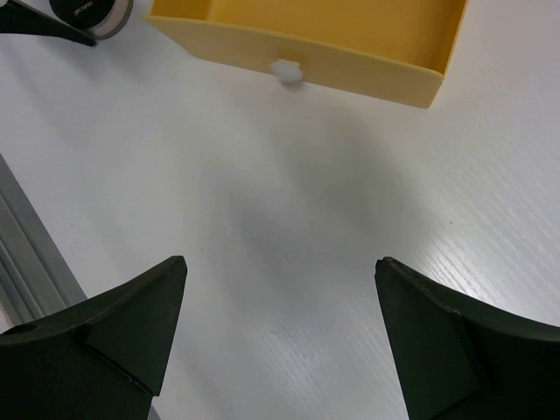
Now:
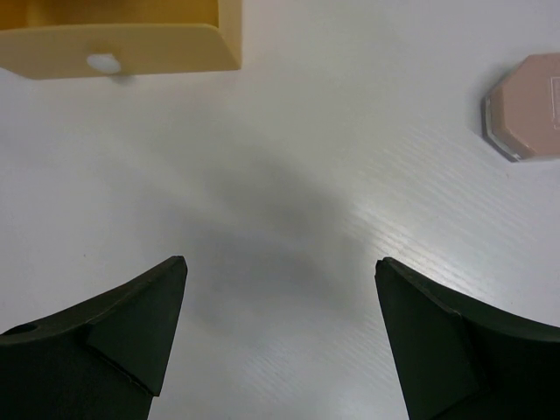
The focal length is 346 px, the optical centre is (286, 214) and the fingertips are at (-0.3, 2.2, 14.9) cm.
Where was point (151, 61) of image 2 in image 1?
[336, 78]
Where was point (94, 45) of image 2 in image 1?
[287, 53]
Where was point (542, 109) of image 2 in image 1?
out of view
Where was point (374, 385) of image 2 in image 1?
out of view
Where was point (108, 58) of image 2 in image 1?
[294, 66]
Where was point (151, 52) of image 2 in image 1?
[344, 72]
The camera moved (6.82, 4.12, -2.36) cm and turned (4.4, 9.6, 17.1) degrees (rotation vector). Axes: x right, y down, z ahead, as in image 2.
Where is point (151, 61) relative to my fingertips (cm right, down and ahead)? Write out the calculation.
In image 1: (336, 78)
Lens distortion: small
With the camera's turn undone = (336, 78) rotated by (-4.4, -9.6, -17.1) degrees = (241, 108)
Shift in x = 241 - 151 = 90 px
Pixels from centre = 241 - 286 = -45 px
Depth = (focal length * move right - pixels from centre * move ahead) / shift = (346 * 6.82 - (-45) * (-2.36)) / 90 = (2359.72 - 106.2) / 90 = 2253.52 / 90 = 25.0 cm
Right of the camera: about -9.9 cm
Down from the camera: about -11.2 cm
From the fingertips = (right, down, depth) - fingertips = (-9.9, -11.2, 25.0) - (-0.3, 2.2, 14.9) = (-9.6, -13.4, 10.1) cm
Between the fingers? no
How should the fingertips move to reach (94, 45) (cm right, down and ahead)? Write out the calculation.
In image 1: (287, 53)
Lens distortion: small
With the camera's turn undone = (287, 53) rotated by (-4.4, -9.6, -17.1) degrees = (187, 96)
Shift in x = 187 - 94 = 93 px
Pixels from centre = 187 - 286 = -99 px
Depth = (focal length * move right - pixels from centre * move ahead) / shift = (346 * 6.82 - (-99) * (-2.36)) / 93 = (2359.72 - 233.64) / 93 = 2126.08 / 93 = 22.9 cm
Right of the camera: about -12.9 cm
Down from the camera: about -11.3 cm
From the fingertips = (right, down, depth) - fingertips = (-12.9, -11.3, 22.9) - (-0.3, 2.2, 14.9) = (-12.6, -13.5, 8.0) cm
Between the fingers? no
